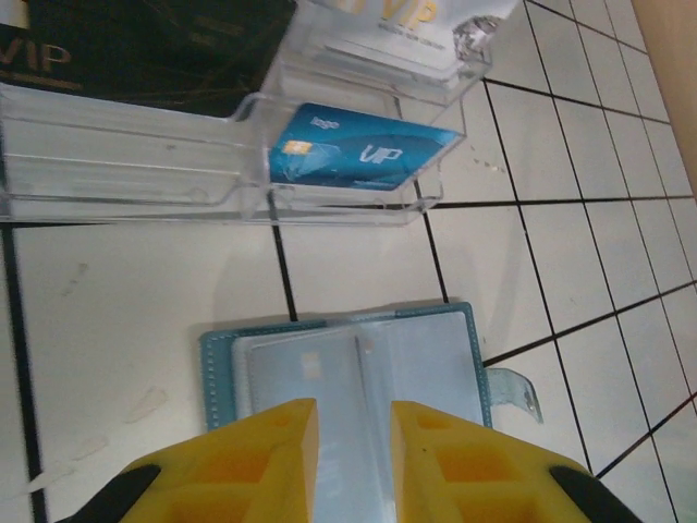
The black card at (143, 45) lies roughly 0.127 m from the fingertips.
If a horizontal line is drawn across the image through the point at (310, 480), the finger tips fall above it.
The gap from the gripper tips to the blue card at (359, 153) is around 0.133 m.
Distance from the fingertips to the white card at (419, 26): 0.159 m.
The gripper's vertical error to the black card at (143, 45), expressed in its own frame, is 0.074 m up.
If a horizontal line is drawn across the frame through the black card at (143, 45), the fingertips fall below it.
